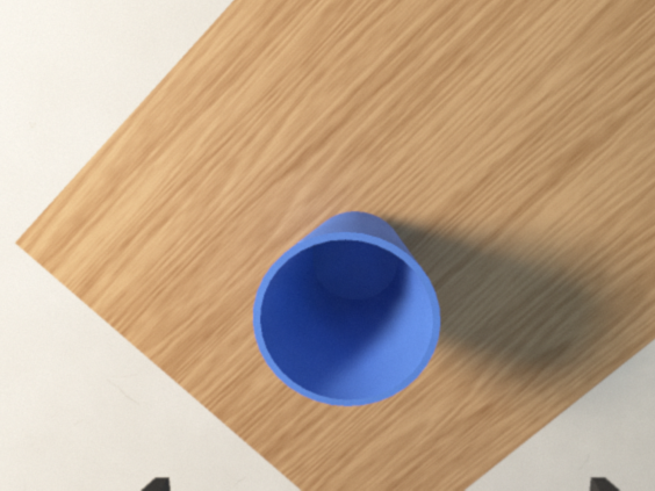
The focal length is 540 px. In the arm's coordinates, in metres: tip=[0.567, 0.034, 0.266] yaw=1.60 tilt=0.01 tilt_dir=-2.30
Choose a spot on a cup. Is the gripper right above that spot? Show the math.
Cup: pixel (347, 313)
Where the gripper would land: (379, 252)
Offset right in the image ≈ -0.018 m
Offset up in the image ≈ -0.029 m
Image right, in the arm's axes = (cos(yaw), sin(yaw)) = (cos(1.60), sin(1.60)) = (-0.029, 1.000)
Image up, in the arm's axes = (-sin(yaw), cos(yaw)) = (-1.000, -0.029)
Move = offset right · image right + offset up · image up = -0.018 · (-0.029, 1.000) + (-0.029) · (-1.000, -0.029) = (0.030, -0.017) m
Target = tip + move = (0.567, 0.034) + (0.030, -0.017) = (0.597, 0.017) m
Distance to move = √(0.030² + (-0.017)²) = 0.034 m
Lined up (within 0.02 m)? 0.034 ≥ 0.02, so no
